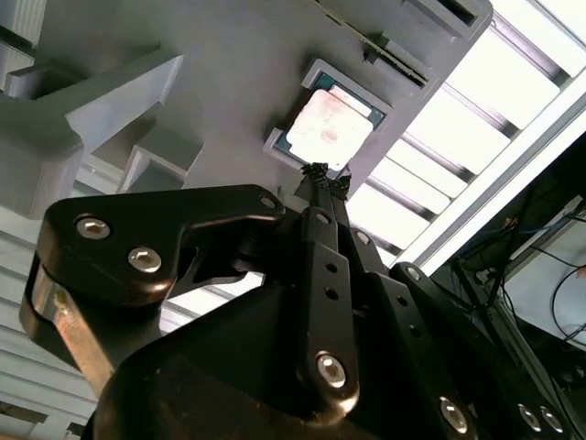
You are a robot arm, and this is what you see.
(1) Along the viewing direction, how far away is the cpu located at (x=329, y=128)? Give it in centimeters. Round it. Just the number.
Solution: 22
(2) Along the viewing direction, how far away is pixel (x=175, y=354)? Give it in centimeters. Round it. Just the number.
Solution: 6
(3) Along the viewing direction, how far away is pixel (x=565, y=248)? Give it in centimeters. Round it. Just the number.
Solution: 115
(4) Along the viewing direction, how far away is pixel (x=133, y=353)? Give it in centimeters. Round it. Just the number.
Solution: 7
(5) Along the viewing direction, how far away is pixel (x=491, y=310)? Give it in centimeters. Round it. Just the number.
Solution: 103
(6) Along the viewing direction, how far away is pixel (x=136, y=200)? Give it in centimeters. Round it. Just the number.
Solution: 9
